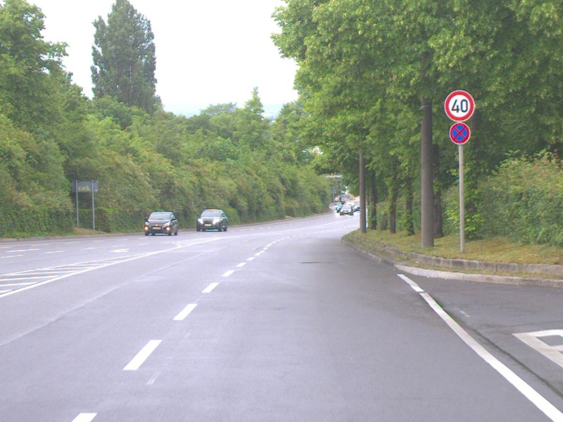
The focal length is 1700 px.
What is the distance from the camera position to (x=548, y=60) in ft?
113

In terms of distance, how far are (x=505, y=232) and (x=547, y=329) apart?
19.0 metres

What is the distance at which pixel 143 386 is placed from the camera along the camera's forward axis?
13.2 m

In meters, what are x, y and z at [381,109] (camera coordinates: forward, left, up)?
(48.99, -2.87, 2.91)

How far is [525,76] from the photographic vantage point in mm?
34332

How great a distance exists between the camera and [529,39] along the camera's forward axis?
34799 millimetres

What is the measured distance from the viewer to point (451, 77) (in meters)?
34.9

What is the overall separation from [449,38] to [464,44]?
0.68m

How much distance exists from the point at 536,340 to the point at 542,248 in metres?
13.4

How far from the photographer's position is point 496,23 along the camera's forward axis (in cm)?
3437

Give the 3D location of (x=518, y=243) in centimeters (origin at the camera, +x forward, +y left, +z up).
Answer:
(3384, -472, -64)

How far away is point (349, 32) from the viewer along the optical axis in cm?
3474

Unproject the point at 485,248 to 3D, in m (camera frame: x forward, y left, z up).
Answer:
(34.25, -4.11, -0.75)

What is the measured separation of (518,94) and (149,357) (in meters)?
19.5

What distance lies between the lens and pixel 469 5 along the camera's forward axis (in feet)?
114

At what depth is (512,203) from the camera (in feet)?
114
